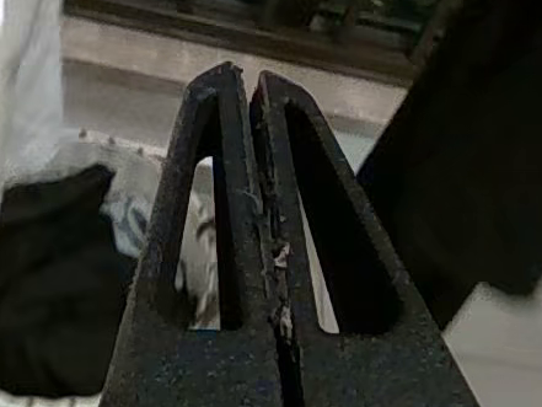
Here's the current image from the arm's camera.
The camera is separated from point (x=132, y=33) by 4.0ft.
Point (x=123, y=37) is at a depth of 4.0ft.
Looking through the camera, point (x=361, y=101) is about 4.2ft away.
For point (x=52, y=324) versus point (x=95, y=48), closer to the camera is point (x=52, y=324).
